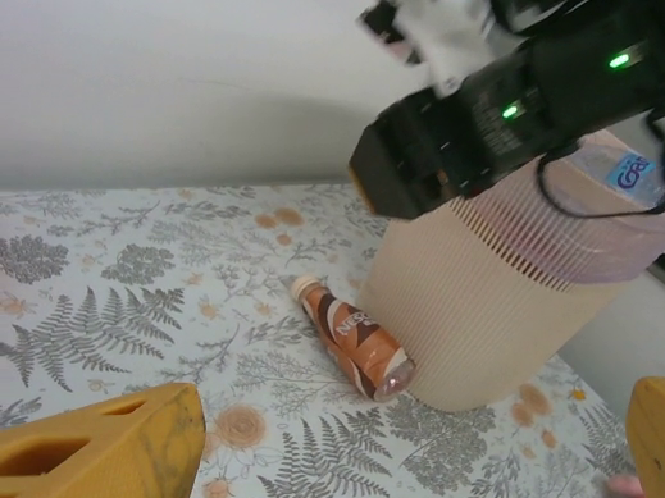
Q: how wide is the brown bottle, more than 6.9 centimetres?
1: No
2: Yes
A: 1: No
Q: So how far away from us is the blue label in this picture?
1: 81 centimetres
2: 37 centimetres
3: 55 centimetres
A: 3: 55 centimetres
